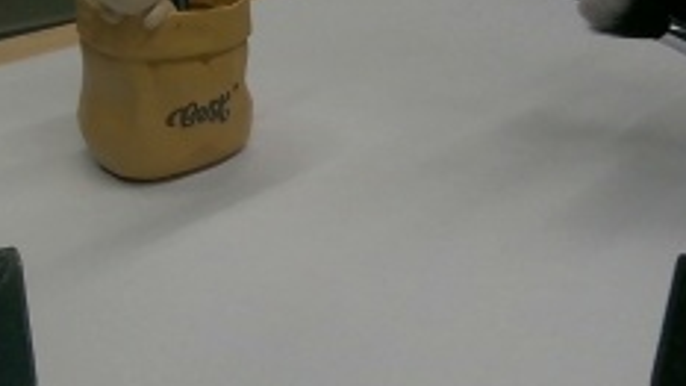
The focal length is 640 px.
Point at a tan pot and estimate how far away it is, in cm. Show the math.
Position in the image: (166, 107)
Edges: (82, 77), (244, 73)
Apparent span = sqrt((244 - 82)**2 + (77 - 73)**2) = 162 px
Real span ~ 7.2 cm
Distance from the camera = focal length * real span / apparent span = 640 * 7.2 / 162 = 28.4 cm
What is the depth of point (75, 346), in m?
0.218
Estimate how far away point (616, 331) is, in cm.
23.5
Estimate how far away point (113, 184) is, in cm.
30.2
